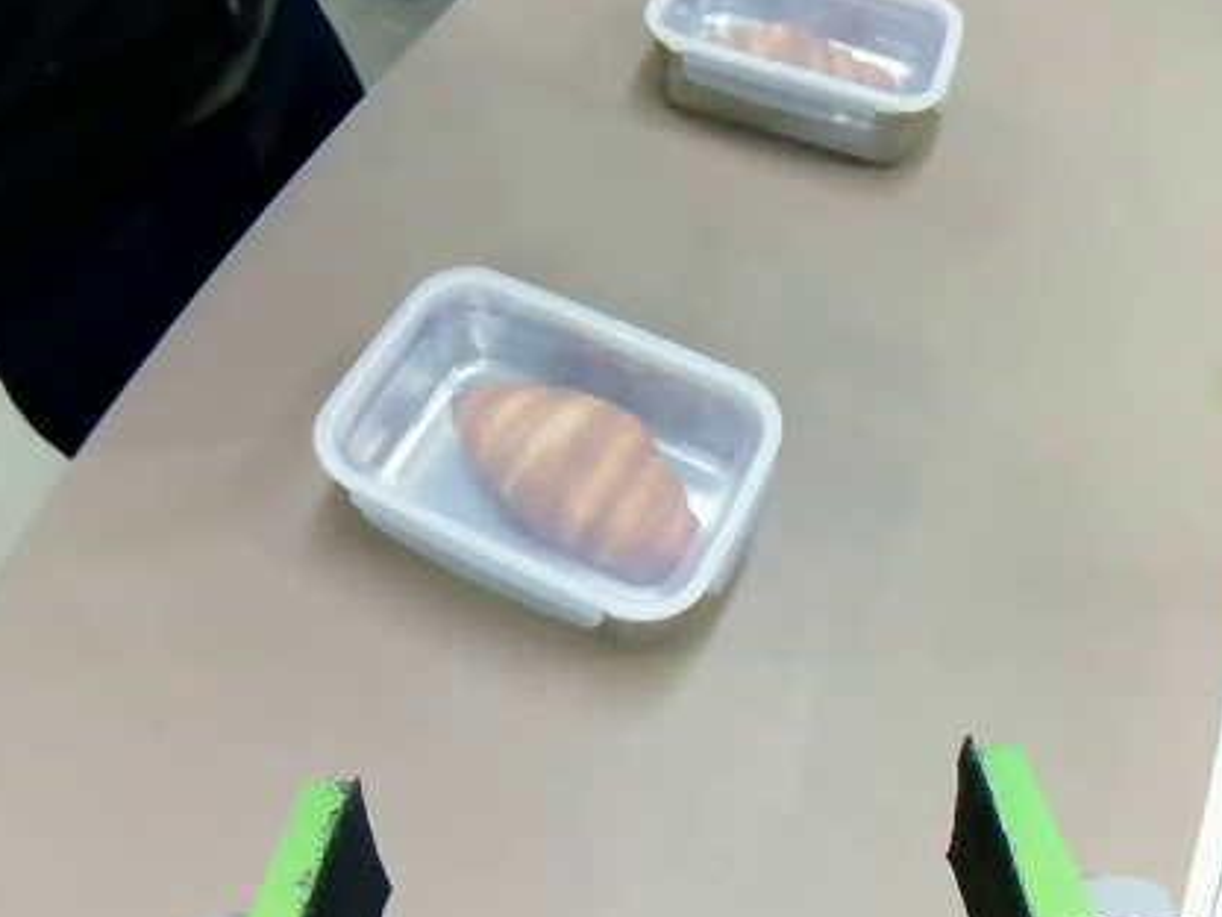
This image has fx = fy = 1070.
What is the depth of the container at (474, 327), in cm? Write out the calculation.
Physical span ≈ 19.7 cm
Edge pixels: (353, 371), (746, 535)
Span in pixels = √((746 − 353)² + (535 − 371)²) = 426 px
Depth = focal length × physical span ÷ span in pixels = 1070 × 19.7 ÷ 426 = 49.5 cm
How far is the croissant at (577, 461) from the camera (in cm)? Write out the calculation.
Physical span ≈ 7.1 cm
Edge pixels: (540, 536), (607, 402)
Span in pixels = √((607 − 540)² + (536 − 402)²) = 150 px
Depth = focal length × physical span ÷ span in pixels = 1070 × 7.1 ÷ 150 = 50.6 cm
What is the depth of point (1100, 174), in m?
0.66
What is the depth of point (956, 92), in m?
0.69
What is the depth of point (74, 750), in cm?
43.8
